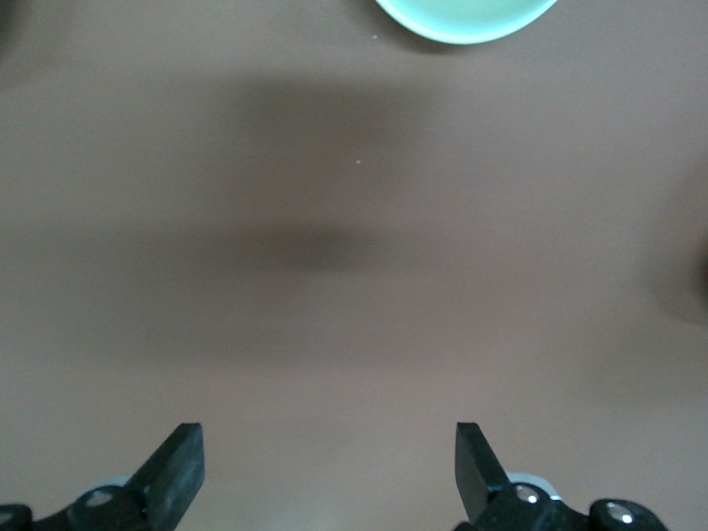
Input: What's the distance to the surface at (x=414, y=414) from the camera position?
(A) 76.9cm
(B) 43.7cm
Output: B
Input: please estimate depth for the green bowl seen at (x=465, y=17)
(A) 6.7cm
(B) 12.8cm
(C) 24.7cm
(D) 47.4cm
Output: C
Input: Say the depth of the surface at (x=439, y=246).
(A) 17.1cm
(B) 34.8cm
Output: B
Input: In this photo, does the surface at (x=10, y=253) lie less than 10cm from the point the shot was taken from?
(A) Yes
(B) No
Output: B
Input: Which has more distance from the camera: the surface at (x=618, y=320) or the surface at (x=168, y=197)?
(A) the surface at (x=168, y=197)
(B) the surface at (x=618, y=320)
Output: B
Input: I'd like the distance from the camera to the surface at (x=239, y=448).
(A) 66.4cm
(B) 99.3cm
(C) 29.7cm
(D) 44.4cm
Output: D
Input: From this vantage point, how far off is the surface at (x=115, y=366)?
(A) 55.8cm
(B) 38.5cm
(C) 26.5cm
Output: B
